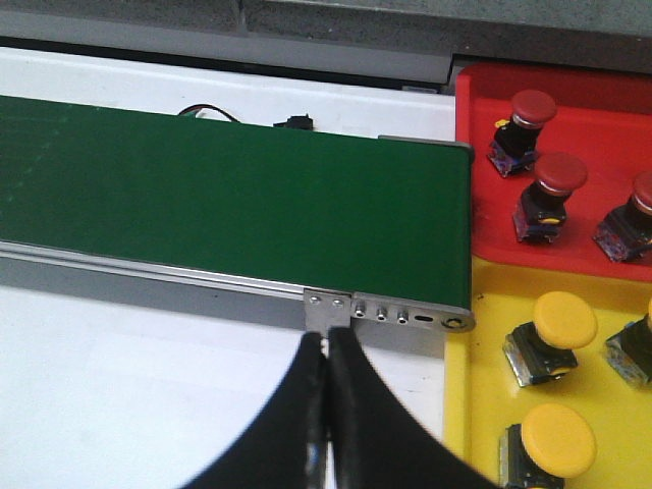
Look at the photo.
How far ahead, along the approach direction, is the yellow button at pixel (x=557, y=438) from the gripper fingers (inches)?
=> Approximately 4.5 in.
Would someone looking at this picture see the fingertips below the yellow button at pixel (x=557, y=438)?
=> Nope.
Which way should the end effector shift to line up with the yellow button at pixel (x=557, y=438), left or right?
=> right
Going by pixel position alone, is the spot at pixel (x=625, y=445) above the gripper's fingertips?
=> Nope.
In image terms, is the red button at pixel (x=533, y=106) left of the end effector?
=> Nope.
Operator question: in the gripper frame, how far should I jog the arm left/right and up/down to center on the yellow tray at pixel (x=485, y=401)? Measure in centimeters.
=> It's 10.9 cm to the right and 16.3 cm down in the gripper's frame.
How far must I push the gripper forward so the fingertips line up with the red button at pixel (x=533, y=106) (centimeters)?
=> About 33.4 cm.
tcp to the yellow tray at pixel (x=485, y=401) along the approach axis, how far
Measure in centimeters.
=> 19.1 cm forward.
